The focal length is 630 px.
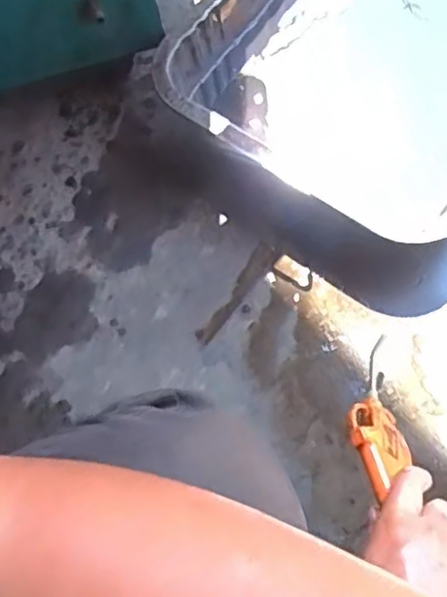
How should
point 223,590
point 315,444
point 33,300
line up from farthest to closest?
point 33,300
point 315,444
point 223,590

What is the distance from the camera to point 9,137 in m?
0.793

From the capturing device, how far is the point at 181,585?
0.746 ft

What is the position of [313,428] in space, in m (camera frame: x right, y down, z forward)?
(0.089, 0.125, 0.635)

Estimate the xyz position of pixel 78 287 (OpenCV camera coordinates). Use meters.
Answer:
(-0.158, -0.015, 0.718)

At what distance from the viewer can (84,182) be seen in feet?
2.462

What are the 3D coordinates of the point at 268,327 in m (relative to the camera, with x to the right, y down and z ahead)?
(0.048, 0.029, 0.676)

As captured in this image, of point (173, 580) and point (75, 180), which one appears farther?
point (75, 180)

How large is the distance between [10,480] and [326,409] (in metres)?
0.430

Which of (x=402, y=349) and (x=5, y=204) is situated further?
(x=5, y=204)

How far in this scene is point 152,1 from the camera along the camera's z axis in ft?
2.080

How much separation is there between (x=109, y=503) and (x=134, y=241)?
0.496 m

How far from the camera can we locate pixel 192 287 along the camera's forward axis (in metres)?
0.700

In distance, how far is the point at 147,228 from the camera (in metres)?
0.721

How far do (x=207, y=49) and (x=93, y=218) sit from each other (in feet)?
0.784

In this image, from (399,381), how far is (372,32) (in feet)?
1.476

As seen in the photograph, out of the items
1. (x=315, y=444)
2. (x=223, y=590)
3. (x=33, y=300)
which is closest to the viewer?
(x=223, y=590)

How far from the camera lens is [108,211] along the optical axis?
0.732 meters

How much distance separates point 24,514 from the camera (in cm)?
23.8

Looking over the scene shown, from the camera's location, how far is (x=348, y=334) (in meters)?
0.656

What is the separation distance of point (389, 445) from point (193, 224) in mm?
340

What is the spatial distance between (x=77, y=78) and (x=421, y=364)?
53.6cm

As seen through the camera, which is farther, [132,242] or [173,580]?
[132,242]
